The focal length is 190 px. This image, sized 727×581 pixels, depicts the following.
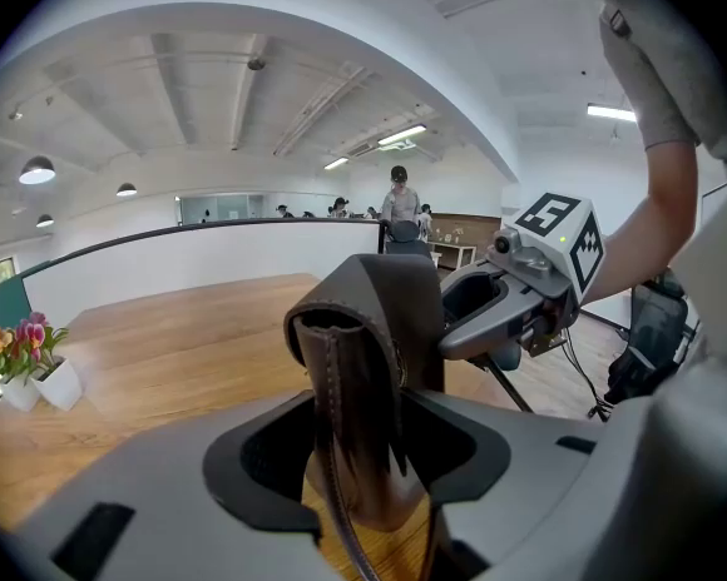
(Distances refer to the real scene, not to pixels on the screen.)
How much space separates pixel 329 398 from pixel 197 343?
40.6 cm

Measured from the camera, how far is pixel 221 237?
0.618m

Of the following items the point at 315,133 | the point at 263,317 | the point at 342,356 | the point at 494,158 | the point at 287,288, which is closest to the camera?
the point at 342,356

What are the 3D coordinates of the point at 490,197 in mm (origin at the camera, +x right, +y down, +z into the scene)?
(2597, -1907, 3240)

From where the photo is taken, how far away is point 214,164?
4047 mm

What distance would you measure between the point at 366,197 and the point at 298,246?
5.296 m

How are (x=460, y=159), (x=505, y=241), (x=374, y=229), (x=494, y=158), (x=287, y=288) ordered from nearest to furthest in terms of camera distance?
1. (x=505, y=241)
2. (x=287, y=288)
3. (x=374, y=229)
4. (x=494, y=158)
5. (x=460, y=159)

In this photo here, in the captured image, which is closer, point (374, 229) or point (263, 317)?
point (263, 317)

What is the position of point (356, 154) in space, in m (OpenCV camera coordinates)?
(-0.154, -3.466, 4.217)

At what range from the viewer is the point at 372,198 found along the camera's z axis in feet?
17.361

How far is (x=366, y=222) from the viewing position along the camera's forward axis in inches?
40.46

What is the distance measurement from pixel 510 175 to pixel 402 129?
2172mm

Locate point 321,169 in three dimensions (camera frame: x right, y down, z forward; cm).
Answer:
(-130.6, -385.1, 533.4)

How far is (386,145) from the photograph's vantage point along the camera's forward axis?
11.712 ft

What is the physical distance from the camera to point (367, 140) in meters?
3.967

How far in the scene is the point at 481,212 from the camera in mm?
3472

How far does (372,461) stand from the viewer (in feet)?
0.245

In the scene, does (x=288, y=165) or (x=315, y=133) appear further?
(x=288, y=165)

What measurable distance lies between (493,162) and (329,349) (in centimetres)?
349.4

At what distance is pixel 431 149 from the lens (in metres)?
3.748

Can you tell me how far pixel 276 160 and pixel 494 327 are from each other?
6992 millimetres

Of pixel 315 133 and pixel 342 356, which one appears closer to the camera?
pixel 342 356

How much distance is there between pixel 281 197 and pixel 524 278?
20.591ft
